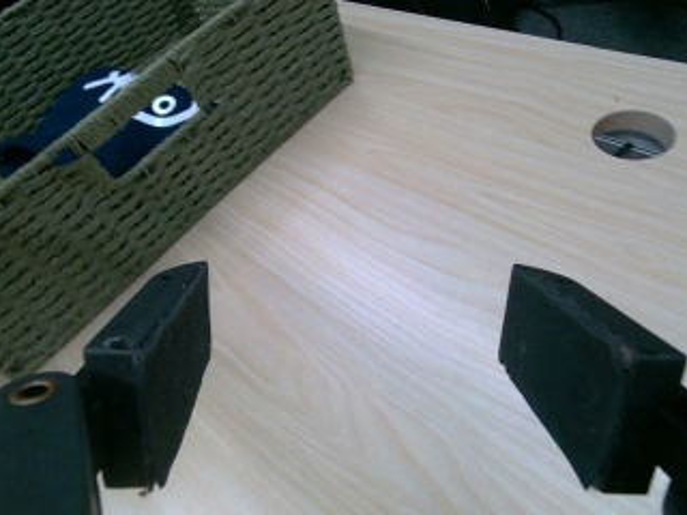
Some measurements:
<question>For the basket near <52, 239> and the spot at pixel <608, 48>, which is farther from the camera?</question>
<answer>The spot at pixel <608, 48> is more distant.</answer>
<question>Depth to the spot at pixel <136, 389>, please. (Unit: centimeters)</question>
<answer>Approximately 6.4 cm.</answer>
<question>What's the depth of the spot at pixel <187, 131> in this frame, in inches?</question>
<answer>It's 13.2 in away.</answer>
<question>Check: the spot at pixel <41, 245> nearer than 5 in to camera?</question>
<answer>no</answer>
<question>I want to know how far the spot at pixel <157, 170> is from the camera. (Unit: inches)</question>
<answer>It's 13.0 in away.</answer>
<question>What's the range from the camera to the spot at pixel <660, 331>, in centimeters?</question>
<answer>Approximately 26.0 cm.</answer>
